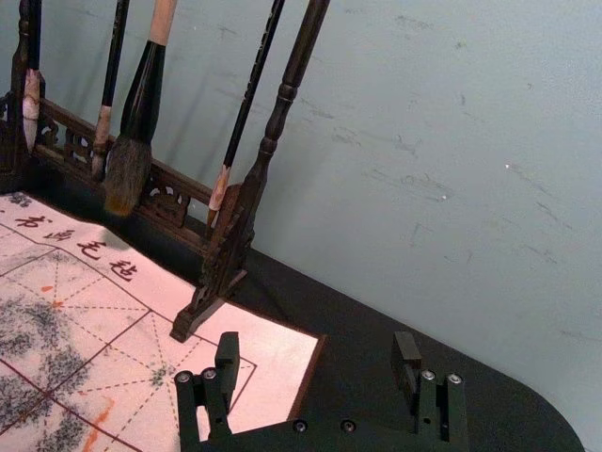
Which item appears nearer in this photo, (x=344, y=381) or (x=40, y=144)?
(x=344, y=381)

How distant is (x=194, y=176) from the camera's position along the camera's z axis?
1.465 feet

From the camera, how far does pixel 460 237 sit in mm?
381

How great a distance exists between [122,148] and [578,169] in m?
0.396

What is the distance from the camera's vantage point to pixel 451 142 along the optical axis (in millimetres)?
359

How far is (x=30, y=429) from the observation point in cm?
20.4

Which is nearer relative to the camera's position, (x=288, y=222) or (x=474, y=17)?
(x=474, y=17)

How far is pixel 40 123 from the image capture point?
13.71 inches

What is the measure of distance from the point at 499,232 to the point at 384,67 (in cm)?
19.9

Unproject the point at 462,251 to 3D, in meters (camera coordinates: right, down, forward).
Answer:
(0.170, 0.027, 0.384)

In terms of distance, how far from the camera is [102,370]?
248mm

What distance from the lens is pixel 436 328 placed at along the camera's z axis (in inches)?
16.26

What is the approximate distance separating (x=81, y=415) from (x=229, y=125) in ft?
0.998

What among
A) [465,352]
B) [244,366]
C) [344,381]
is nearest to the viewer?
[244,366]

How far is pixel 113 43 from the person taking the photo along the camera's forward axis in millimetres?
277

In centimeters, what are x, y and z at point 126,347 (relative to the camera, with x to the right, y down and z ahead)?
(-12.6, 8.9, 27.0)

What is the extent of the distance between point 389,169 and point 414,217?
0.058 metres

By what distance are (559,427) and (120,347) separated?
41.0 cm

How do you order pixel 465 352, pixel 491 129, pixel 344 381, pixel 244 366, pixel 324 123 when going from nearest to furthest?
1. pixel 244 366
2. pixel 344 381
3. pixel 491 129
4. pixel 324 123
5. pixel 465 352

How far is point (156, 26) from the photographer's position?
254 mm

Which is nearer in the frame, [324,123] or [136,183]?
[136,183]

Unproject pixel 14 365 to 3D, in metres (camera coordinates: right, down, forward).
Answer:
(-0.176, 0.086, 0.227)

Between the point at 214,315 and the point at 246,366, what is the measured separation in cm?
5.8
